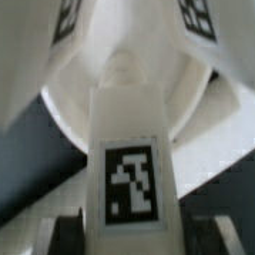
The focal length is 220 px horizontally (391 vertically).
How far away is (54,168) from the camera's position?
16.9cm

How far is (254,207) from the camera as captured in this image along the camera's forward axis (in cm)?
19.6

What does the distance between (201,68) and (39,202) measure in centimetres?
12.8

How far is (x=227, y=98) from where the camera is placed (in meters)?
0.14

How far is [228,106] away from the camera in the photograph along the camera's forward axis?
138 millimetres

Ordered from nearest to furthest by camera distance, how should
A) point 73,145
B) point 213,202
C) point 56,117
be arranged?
point 56,117 < point 73,145 < point 213,202

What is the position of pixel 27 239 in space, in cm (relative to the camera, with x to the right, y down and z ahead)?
(-6.8, 4.3, 15.3)

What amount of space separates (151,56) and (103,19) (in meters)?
0.03

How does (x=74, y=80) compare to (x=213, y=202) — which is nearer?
(x=74, y=80)

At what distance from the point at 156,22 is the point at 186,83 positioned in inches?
1.14

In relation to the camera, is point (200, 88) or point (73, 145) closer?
point (200, 88)

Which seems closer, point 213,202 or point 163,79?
point 163,79

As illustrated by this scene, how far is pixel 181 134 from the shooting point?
0.14 metres

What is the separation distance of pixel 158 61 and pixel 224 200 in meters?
0.10

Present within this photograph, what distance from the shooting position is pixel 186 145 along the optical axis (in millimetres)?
138

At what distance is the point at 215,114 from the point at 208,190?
2.33 inches

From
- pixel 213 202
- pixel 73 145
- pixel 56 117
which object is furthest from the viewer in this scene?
pixel 213 202

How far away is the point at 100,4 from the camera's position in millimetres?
132

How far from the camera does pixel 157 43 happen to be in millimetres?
141

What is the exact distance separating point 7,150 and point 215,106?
0.474 feet

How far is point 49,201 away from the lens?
16.6 cm

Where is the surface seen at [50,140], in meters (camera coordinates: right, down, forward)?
(-0.056, 0.005, 0.163)

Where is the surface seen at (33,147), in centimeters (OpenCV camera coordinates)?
(-6.9, 0.8, 16.3)
